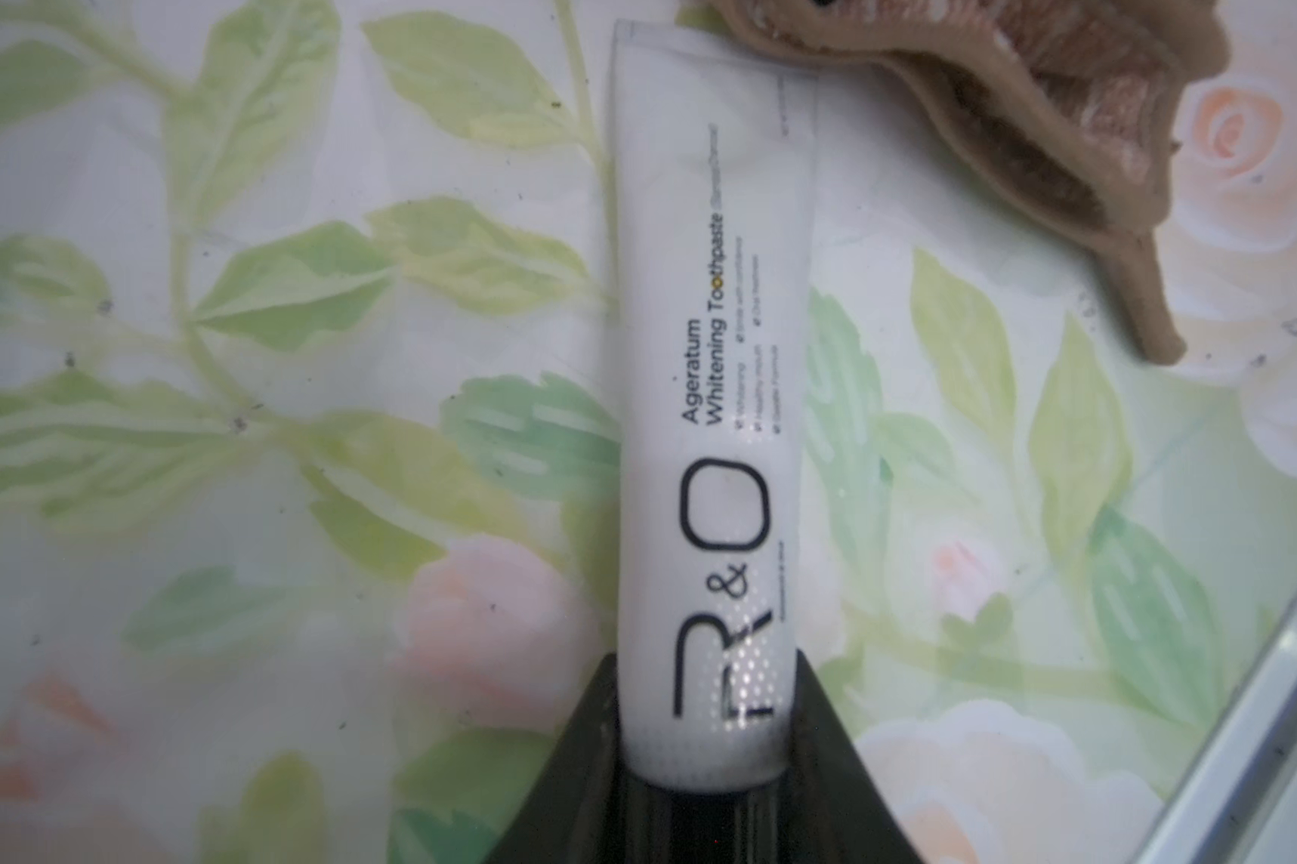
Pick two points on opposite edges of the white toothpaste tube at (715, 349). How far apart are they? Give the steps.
Real span ≈ 13.3 cm
Edges: (715, 37), (715, 793)
Span in the image = 793 - 37 = 756 px
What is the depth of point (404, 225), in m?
0.10
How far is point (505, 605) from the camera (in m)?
0.10
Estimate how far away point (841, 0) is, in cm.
9.8
